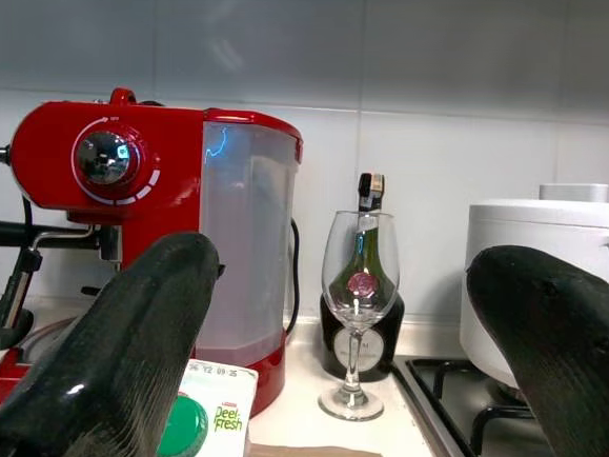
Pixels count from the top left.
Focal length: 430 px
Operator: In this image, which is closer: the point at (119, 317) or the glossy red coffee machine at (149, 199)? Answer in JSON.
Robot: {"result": "point at (119, 317)"}
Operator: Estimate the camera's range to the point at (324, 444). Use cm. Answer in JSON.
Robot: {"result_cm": 35.7}
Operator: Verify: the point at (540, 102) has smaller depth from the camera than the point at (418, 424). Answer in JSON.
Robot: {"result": false}
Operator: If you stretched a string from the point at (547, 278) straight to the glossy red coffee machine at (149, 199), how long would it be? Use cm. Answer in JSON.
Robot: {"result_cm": 33.8}
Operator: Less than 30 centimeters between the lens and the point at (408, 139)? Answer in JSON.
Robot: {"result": false}
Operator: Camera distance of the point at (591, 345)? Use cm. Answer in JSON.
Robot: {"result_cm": 6.5}
